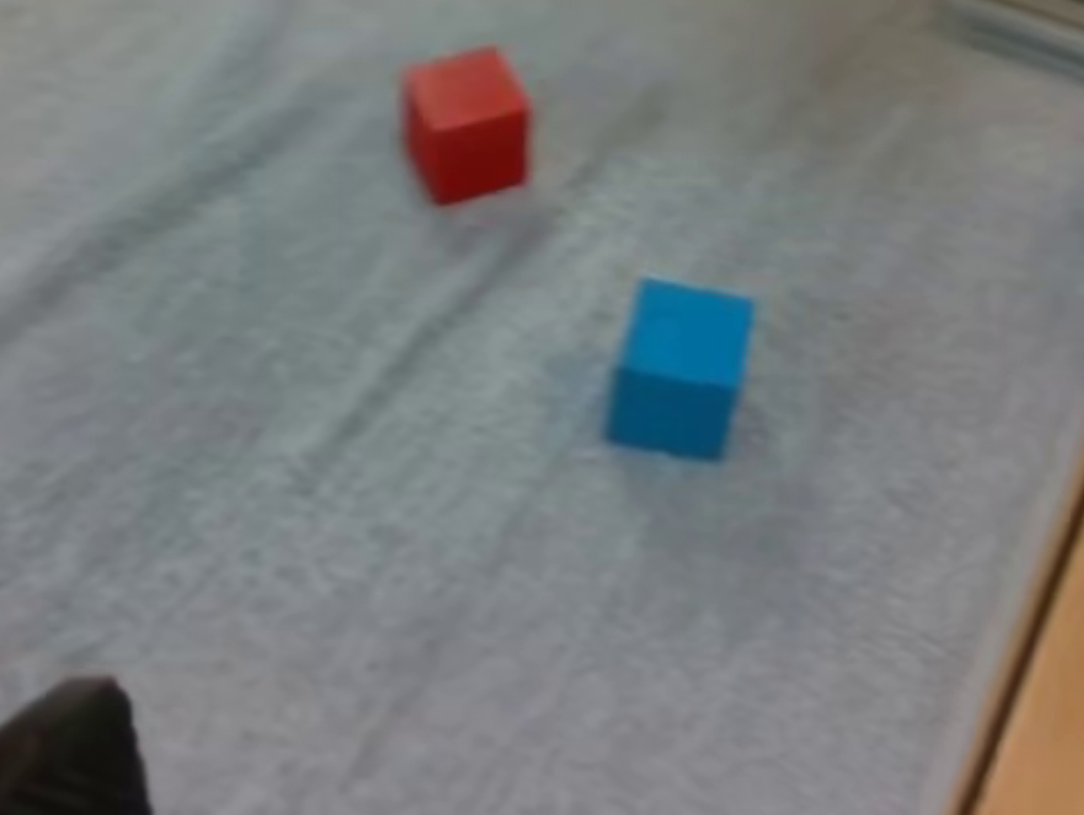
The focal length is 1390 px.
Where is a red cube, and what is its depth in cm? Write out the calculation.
Location: (469, 115)
Edges: (450, 58), (486, 193)
Span in the image = √((486 − 450)² + (193 − 58)²) = 140 px
Physical span ≈ 5.6 cm
Distance from the camera = focal length × physical span ÷ span in the image = 1390 × 5.6 ÷ 140 = 55.6 cm
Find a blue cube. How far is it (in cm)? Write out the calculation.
Location: (682, 367)
Edges: (664, 453), (697, 289)
Span in the image = √((697 − 664)² + (453 − 289)²) = 167 px
Physical span ≈ 5.7 cm
Distance from the camera = focal length × physical span ÷ span in the image = 1390 × 5.7 ÷ 167 = 47.4 cm
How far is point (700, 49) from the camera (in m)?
0.645
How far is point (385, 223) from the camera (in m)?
0.561
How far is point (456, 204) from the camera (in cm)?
56.9
